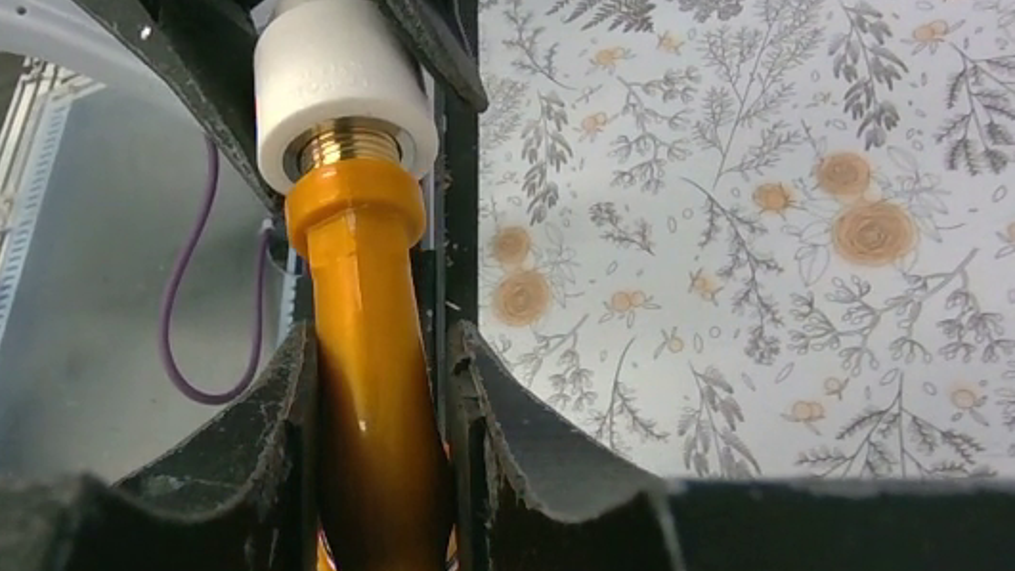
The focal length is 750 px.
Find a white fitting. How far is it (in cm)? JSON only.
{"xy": [333, 62], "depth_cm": 14.6}
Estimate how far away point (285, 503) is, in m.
0.08
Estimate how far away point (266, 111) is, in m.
0.15
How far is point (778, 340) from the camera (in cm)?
40.4
